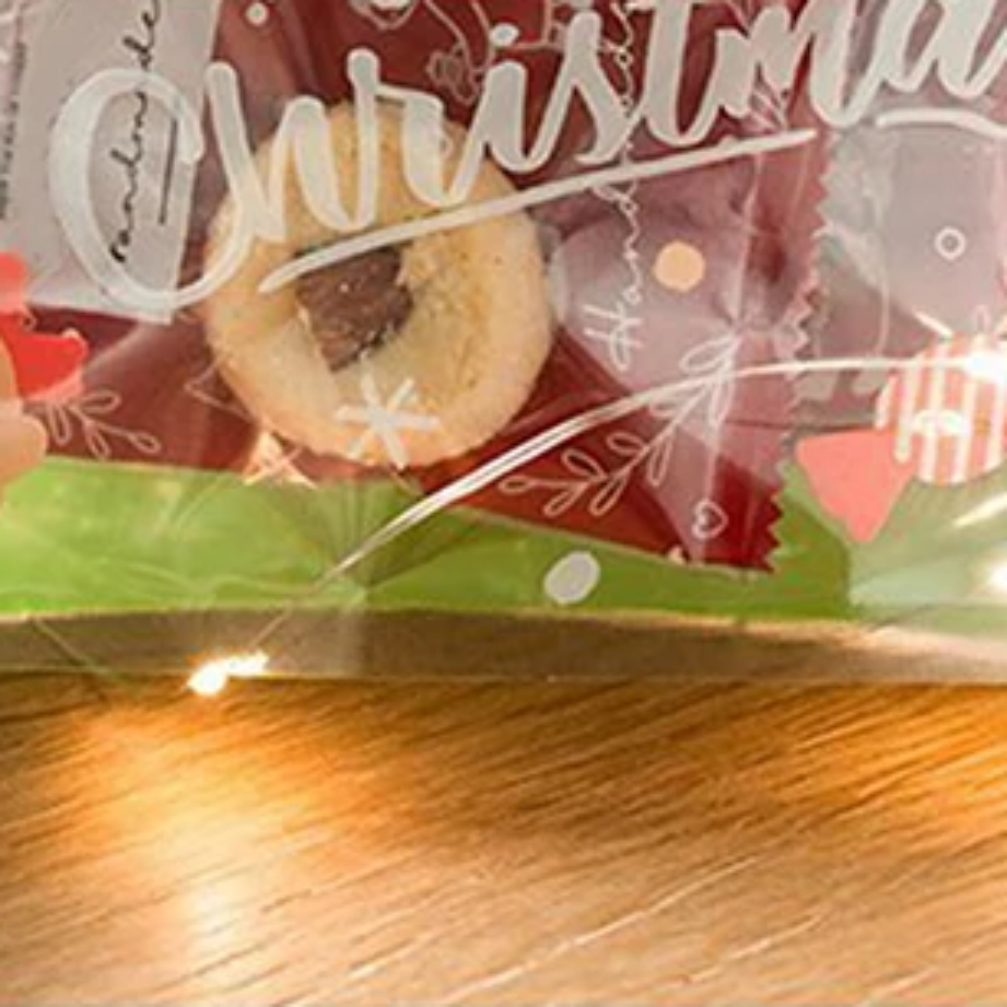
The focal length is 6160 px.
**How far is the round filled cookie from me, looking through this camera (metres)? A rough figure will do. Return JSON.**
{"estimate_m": 0.76}

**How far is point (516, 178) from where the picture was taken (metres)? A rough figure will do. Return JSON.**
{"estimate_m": 0.76}

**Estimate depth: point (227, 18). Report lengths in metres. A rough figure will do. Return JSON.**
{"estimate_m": 0.77}

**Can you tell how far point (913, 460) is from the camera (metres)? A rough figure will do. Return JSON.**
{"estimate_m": 0.76}

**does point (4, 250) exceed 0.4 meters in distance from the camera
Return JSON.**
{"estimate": true}

